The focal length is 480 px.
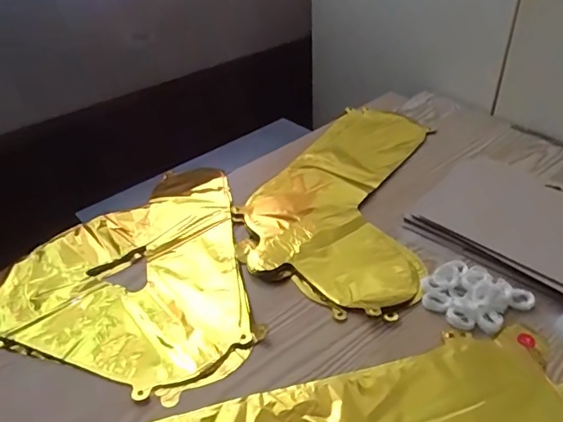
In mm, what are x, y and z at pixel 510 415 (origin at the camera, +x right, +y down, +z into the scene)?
(187, 168, 407)

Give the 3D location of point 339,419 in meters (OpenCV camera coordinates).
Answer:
(0.048, 0.173, 0.405)

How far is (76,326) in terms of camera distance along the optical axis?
49.4cm

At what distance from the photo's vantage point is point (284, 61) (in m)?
1.03

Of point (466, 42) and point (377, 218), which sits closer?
point (377, 218)

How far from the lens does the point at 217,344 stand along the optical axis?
464 mm

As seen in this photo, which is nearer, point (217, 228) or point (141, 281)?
point (141, 281)

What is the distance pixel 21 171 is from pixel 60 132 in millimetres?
108

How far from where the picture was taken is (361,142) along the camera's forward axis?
0.75m

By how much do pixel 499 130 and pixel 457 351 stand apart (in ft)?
1.48

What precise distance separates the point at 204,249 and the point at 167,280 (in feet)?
0.21

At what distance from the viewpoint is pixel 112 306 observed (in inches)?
19.99

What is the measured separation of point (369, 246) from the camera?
57.0cm

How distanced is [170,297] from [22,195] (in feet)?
2.07

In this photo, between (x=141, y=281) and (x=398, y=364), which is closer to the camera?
(x=398, y=364)

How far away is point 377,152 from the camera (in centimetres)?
74.1

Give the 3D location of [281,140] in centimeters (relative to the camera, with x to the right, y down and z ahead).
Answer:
(-0.1, -12.1, 83.1)

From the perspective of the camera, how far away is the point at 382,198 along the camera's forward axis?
2.125 ft

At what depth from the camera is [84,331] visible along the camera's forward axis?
489mm

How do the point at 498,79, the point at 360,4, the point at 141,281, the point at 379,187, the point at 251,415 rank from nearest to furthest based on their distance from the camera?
the point at 251,415
the point at 141,281
the point at 379,187
the point at 498,79
the point at 360,4

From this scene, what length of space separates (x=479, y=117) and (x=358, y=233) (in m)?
0.37

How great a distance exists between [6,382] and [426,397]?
385 millimetres

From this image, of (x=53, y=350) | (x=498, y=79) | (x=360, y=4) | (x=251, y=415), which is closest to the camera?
(x=251, y=415)
